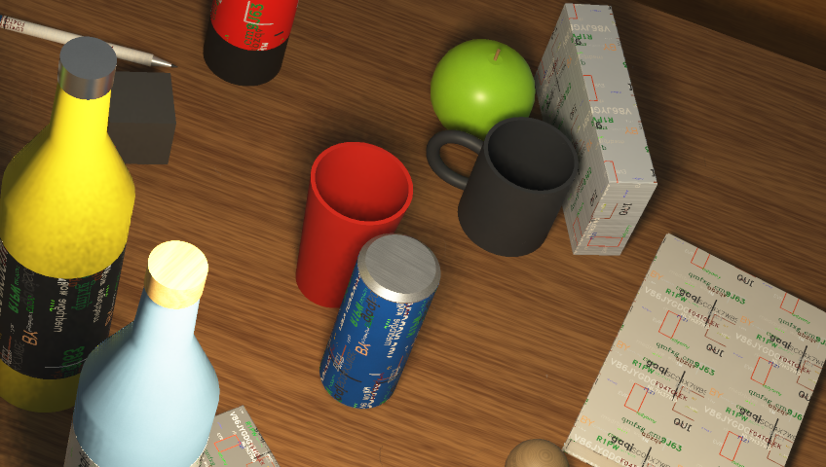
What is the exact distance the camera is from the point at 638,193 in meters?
1.383

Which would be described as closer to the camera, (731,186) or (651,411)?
(651,411)

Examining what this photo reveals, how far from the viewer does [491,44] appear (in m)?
1.446

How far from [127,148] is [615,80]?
352 mm

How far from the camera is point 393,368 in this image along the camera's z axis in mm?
1277

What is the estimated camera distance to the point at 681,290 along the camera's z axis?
4.647 ft

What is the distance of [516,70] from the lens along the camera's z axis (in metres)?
1.437

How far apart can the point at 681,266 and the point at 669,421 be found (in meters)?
0.136

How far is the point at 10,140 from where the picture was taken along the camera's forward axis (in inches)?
54.38

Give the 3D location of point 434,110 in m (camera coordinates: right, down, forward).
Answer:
(0.016, -0.091, 1.456)

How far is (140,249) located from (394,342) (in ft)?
0.691

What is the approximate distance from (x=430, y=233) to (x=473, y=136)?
0.259ft

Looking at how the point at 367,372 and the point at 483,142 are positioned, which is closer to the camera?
the point at 367,372

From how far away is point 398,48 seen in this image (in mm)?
1518

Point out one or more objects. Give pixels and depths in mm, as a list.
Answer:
- block (142,117): 1361 mm
- mug (500,201): 1377 mm

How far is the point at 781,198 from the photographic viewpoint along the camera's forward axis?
4.972 feet

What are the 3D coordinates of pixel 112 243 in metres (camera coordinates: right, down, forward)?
(-0.173, 0.006, 1.137)

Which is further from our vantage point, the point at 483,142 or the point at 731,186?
the point at 731,186
